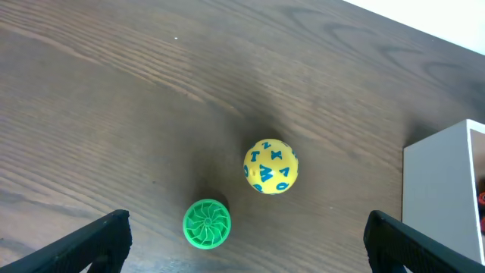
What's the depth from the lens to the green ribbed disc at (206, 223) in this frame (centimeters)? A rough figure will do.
It's roughly 26 centimeters from the lens.
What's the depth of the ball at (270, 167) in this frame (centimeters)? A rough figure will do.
It's roughly 26 centimeters from the lens.
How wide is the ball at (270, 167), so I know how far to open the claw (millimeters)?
61 millimeters
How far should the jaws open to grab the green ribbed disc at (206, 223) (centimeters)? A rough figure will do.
Just about 5 centimeters.
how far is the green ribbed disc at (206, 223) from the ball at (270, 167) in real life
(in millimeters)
~91 millimeters
